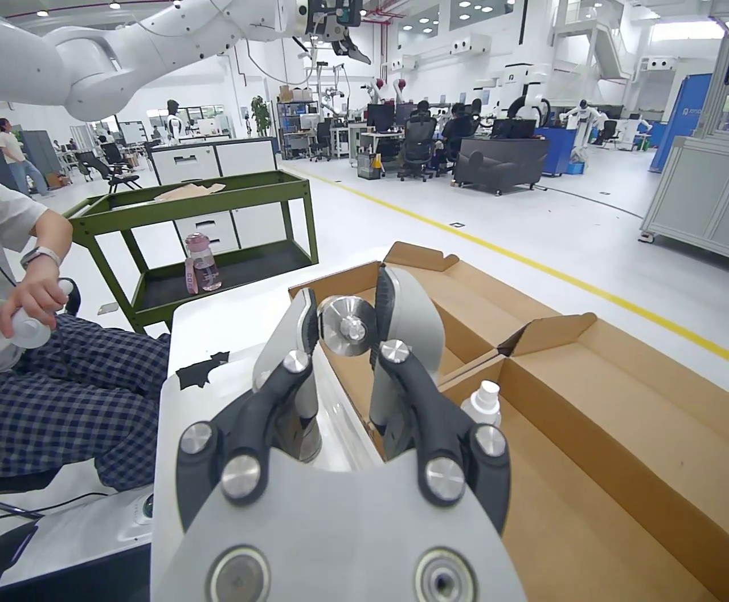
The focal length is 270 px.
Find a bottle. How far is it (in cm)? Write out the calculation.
Location: (482, 406)
Opposite edges: (474, 392), (500, 416)
Size in the image = √((500 − 474)² + (416 − 392)²) = 35 px
Physical size ≈ 3.4 cm
Distance = focal length × physical size / size in the image = 270 × 3.4 / 35 = 26.2 cm
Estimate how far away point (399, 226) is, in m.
2.664
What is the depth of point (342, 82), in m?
5.754
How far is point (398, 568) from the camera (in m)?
0.045
